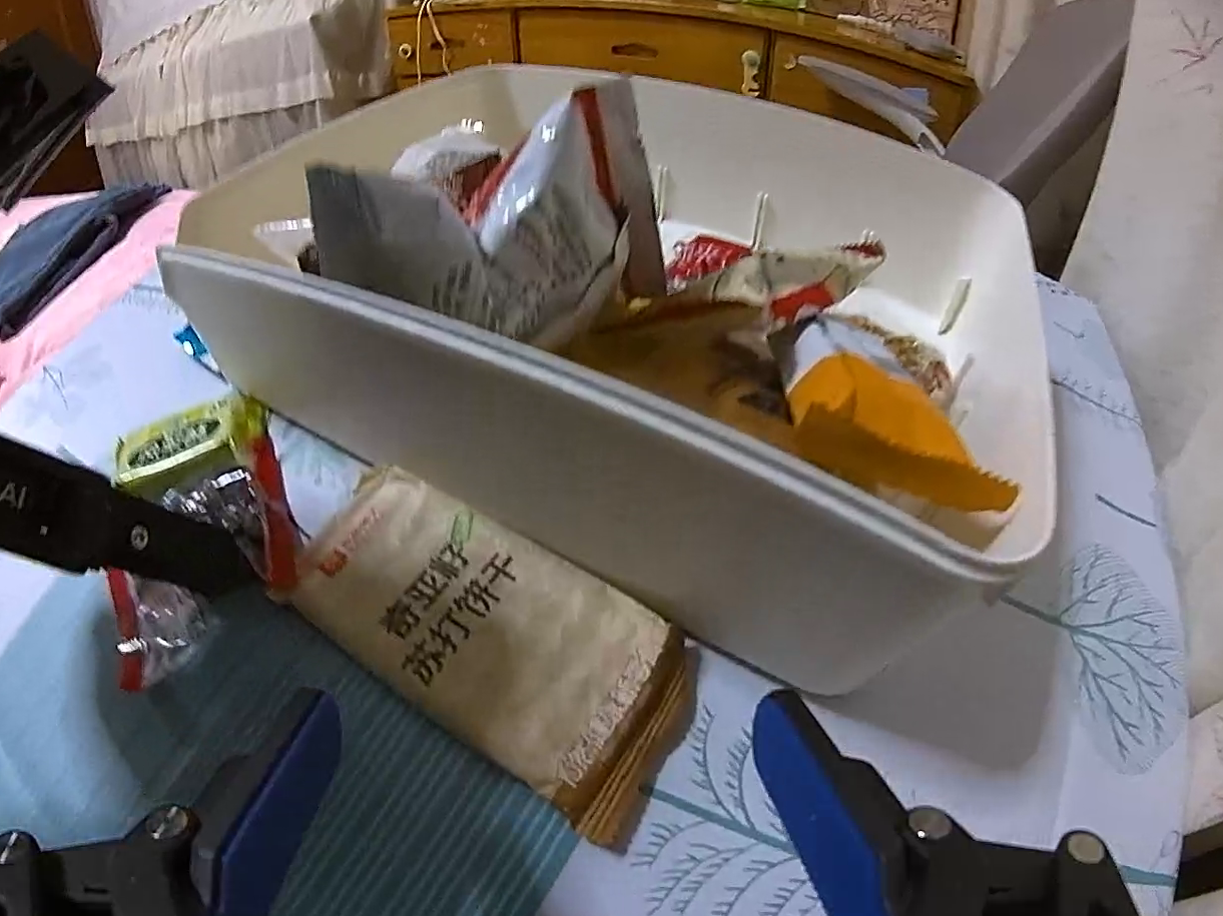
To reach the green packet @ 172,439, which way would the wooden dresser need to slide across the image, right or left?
Left.
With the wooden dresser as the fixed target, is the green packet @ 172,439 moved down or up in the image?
Up.
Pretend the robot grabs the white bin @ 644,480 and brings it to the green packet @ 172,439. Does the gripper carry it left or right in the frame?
Left.
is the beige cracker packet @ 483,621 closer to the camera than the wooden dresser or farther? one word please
Closer.
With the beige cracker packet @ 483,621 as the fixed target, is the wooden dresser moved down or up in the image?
Down.
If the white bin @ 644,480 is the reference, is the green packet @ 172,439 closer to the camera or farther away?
Farther.
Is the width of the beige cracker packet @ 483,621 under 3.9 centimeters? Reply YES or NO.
NO.
